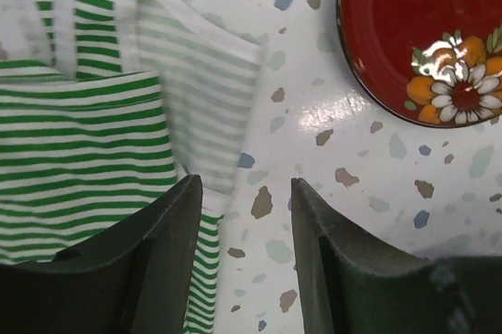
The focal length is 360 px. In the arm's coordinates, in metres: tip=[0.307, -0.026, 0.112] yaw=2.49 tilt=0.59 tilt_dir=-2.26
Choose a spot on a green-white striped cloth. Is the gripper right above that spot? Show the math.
Green-white striped cloth: at (76, 139)
Going straight down, the gripper lands at: (247, 126)
Offset right in the picture: about -0.109 m
Offset up in the picture: about -0.007 m
Picture right, in the arm's axes = (cos(yaw), sin(yaw)) = (cos(2.49), sin(2.49)) = (-0.795, 0.606)
Picture up, in the arm's axes = (-sin(yaw), cos(yaw)) = (-0.606, -0.795)
Move = offset right * picture right + offset up * picture up = -0.109 * (-0.795, 0.606) + (-0.007) * (-0.606, -0.795) = (0.091, -0.060) m
Goal = tip + move = (0.307, -0.026) + (0.091, -0.060) = (0.398, -0.086) m
Distance to move = sqrt(0.091^2 + (-0.060)^2) = 0.109 m
Lined up (within 0.02 m)? 0.109 >= 0.02, so no
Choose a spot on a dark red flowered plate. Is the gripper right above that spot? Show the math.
Dark red flowered plate: at (452, 11)
Going straight down, the gripper lands at: (247, 126)
Offset right in the picture: about 0.134 m
Offset up in the picture: about 0.076 m
Picture right, in the arm's axes = (cos(yaw), sin(yaw)) = (cos(2.49), sin(2.49)) = (-0.795, 0.606)
Picture up, in the arm's axes = (-sin(yaw), cos(yaw)) = (-0.606, -0.795)
Move = offset right * picture right + offset up * picture up = 0.134 * (-0.795, 0.606) + 0.076 * (-0.606, -0.795) = (-0.153, 0.021) m
Goal = tip + move = (0.307, -0.026) + (-0.153, 0.021) = (0.154, -0.005) m
Distance to move = sqrt((-0.153)^2 + 0.021^2) = 0.154 m
Lined up (within 0.02 m)? 0.154 >= 0.02, so no
